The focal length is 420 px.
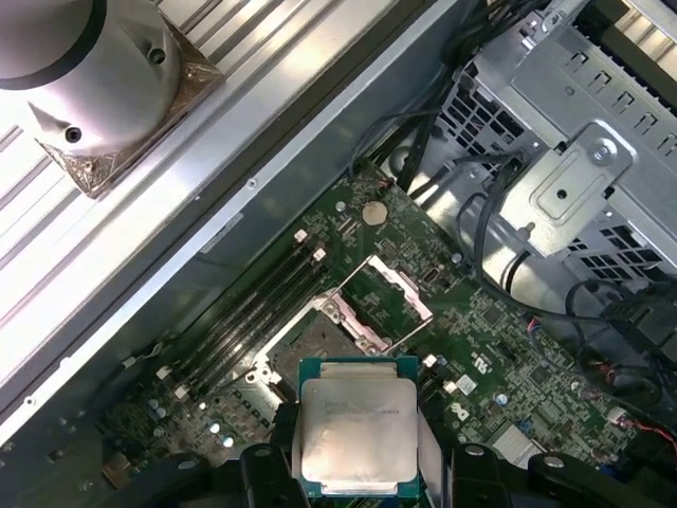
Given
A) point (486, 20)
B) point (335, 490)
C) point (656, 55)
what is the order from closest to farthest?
point (335, 490) → point (486, 20) → point (656, 55)

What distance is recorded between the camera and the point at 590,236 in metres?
0.30

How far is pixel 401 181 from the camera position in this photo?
34.6cm

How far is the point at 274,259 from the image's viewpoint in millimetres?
334

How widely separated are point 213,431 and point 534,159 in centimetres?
30.0

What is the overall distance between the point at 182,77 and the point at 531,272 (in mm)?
338

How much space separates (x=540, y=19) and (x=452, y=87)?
64mm

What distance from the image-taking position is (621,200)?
0.834ft

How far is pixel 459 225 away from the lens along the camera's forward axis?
347mm

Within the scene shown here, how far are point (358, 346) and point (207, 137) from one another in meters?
0.22

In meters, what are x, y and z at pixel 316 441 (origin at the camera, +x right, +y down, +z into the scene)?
(-0.007, 0.067, 0.153)

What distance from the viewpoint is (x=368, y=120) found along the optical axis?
27.2 cm

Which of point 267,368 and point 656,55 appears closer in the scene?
point 267,368

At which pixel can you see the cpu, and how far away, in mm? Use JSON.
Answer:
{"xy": [355, 428], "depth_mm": 153}

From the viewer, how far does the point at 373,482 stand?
0.499 feet

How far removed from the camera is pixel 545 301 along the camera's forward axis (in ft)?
1.12

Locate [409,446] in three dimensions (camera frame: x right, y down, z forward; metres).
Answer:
(0.027, 0.068, 0.153)

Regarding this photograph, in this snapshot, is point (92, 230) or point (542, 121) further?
point (92, 230)
